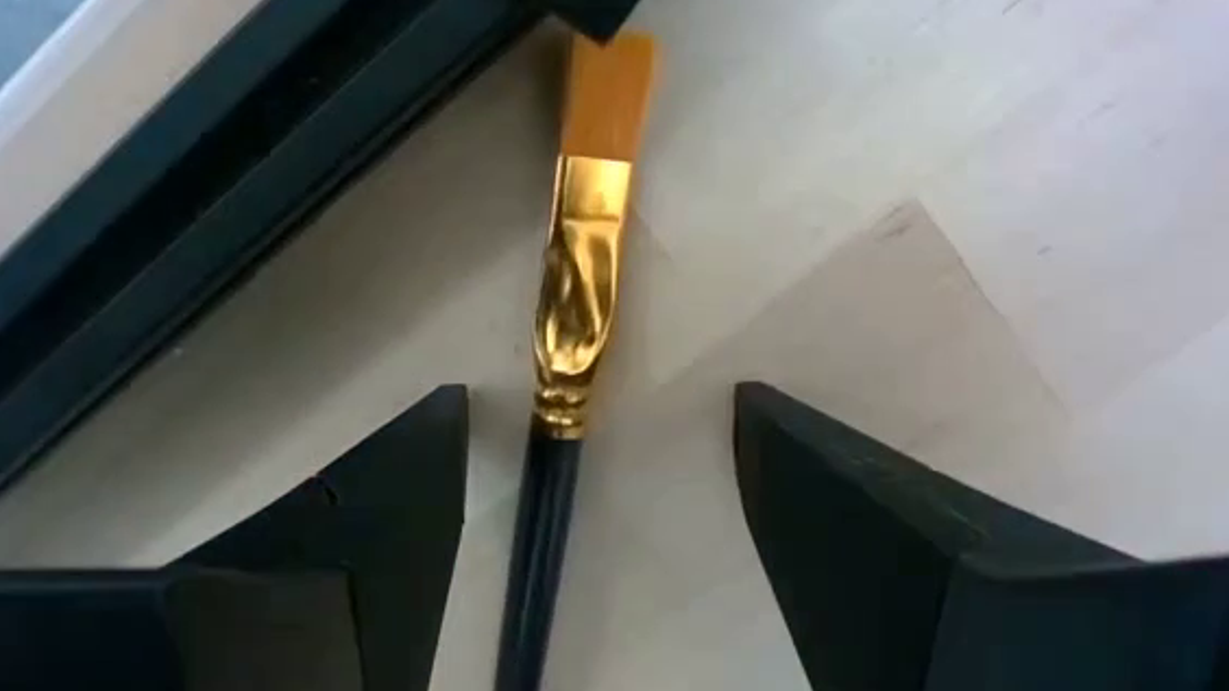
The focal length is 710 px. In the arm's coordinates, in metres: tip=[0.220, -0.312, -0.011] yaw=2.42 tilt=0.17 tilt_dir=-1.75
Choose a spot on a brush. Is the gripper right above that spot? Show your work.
Brush: pixel (582, 286)
Going straight down, the gripper lands at: (615, 419)
Gap right in the image ~ -0.005 m
Gap up in the image ~ 0.022 m
Image right, in the arm's axes = (cos(yaw), sin(yaw)) = (cos(2.42), sin(2.42)) = (-0.751, 0.661)
Image up, in the arm's axes = (-sin(yaw), cos(yaw)) = (-0.661, -0.751)
Move = gap right * image right + gap up * image up = -0.005 * (-0.751, 0.661) + 0.022 * (-0.661, -0.751) = (-0.011, -0.020) m
New position = tip + move = (0.220, -0.312) + (-0.011, -0.020) = (0.209, -0.332) m
Distance to move = sqrt((-0.011)**2 + (-0.020)**2) = 0.023 m
Lined up (within 0.02 m)? 0.023 >= 0.02, so no
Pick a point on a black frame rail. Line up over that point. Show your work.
Black frame rail: pixel (245, 173)
Going straight down, the gripper lands at: (615, 419)
Gap right in the image ~ -0.046 m
Gap up in the image ~ 0.038 m
Image right, in the arm's axes = (cos(yaw), sin(yaw)) = (cos(2.42), sin(2.42)) = (-0.751, 0.661)
Image up, in the arm's axes = (-sin(yaw), cos(yaw)) = (-0.661, -0.751)
Move = gap right * image right + gap up * image up = -0.046 * (-0.751, 0.661) + 0.038 * (-0.661, -0.751) = (0.009, -0.059) m
New position = tip + move = (0.220, -0.312) + (0.009, -0.059) = (0.229, -0.371) m
Distance to move = sqrt(0.009**2 + (-0.059)**2) = 0.060 m
Lined up already (within 0.02 m)? 0.060 >= 0.02, so no
